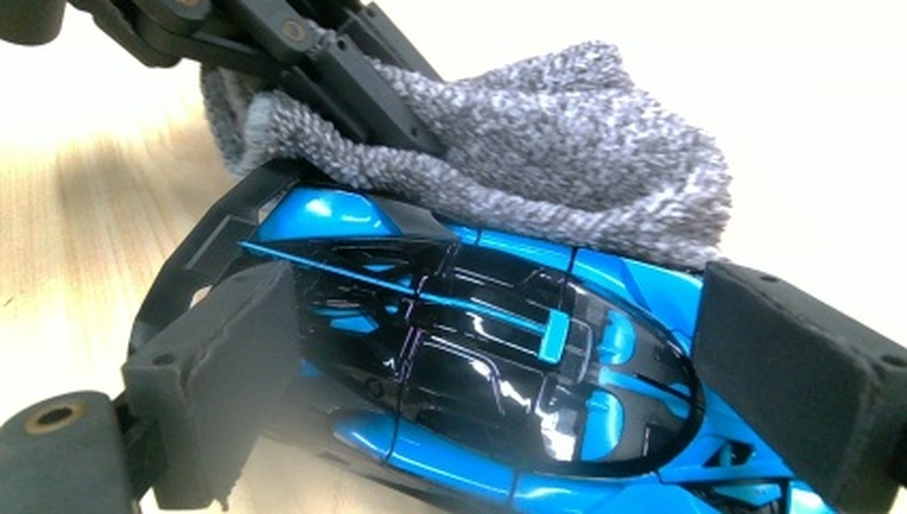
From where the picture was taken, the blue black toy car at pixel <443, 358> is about 9.1 centimetres away.
